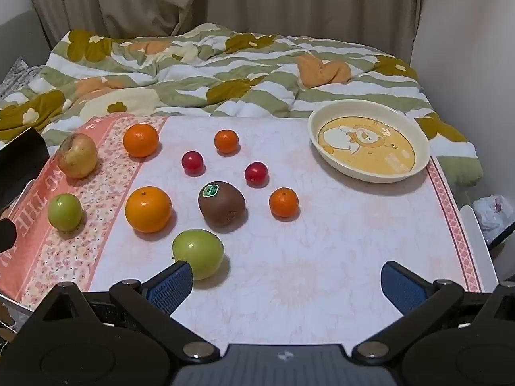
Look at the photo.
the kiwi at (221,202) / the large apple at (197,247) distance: 2.8 inches
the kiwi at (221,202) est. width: 2.0 inches
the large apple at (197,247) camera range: 11.0 inches
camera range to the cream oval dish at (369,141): 18.7 inches
